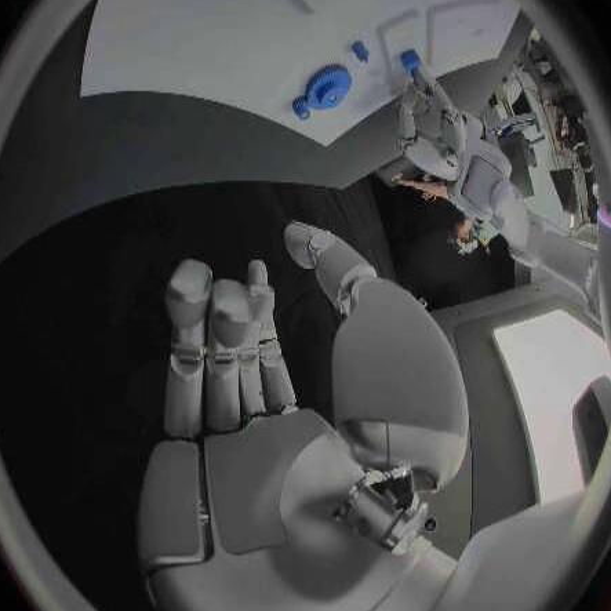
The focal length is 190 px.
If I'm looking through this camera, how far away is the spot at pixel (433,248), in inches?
93.3in
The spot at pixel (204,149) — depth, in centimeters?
18.6cm
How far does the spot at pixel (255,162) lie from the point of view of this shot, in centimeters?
28.1cm
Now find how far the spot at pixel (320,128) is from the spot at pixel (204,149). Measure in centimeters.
19.5cm
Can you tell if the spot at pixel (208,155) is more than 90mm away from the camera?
Yep
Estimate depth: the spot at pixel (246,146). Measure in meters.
0.229m
